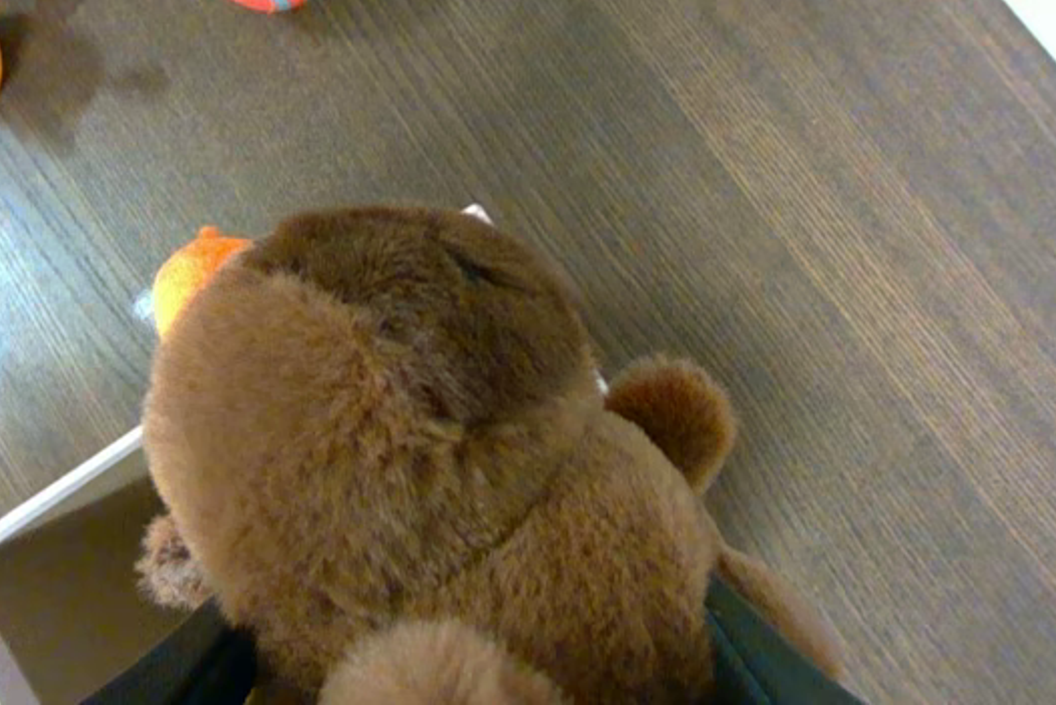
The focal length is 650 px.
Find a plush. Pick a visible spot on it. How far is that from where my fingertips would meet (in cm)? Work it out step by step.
Where the fingertips would meet: at (452, 580), depth ≈ 9.5 cm
Plush: at (440, 523), depth ≈ 6.6 cm
Ahead = object depth − fingertip depth = 6.6 − 9.5 = -2.9 cm
Right of the fingertips ≈ -0.1 cm
Down from the fingertips ≈ -1.6 cm
Straight-line distance = √(ahead² + right² + down²) = √((-2.9)² + (-0.1)² + (-1.6)²) = 3.3 cm
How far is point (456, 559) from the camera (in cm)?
6.7
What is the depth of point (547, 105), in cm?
30.0
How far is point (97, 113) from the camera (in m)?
0.30
